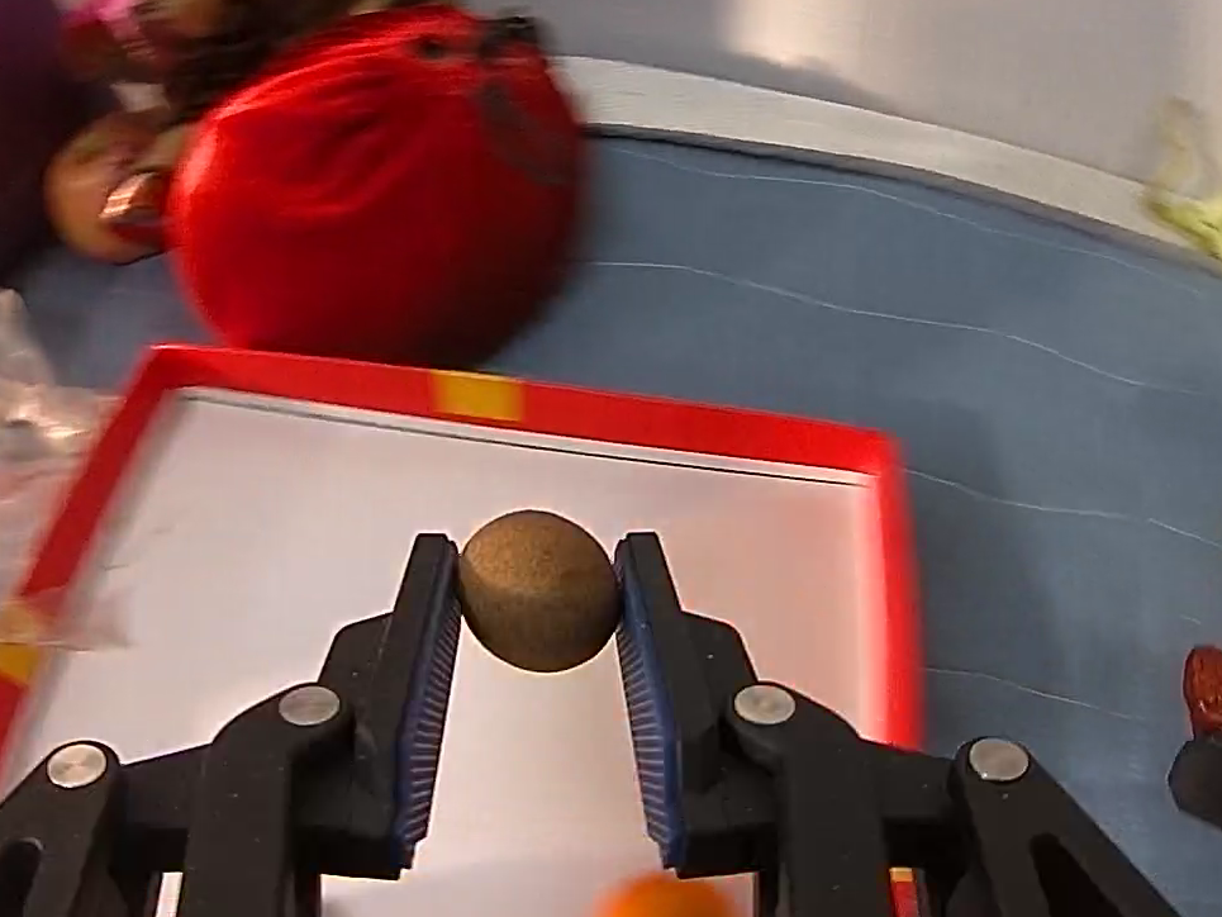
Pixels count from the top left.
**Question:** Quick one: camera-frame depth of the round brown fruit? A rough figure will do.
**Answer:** 4 inches, roughly.

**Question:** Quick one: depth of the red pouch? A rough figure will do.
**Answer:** 10 inches, roughly.

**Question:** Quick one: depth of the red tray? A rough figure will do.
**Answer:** 8 inches, roughly.

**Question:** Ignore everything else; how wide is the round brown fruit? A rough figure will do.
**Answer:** 1 inch or so.

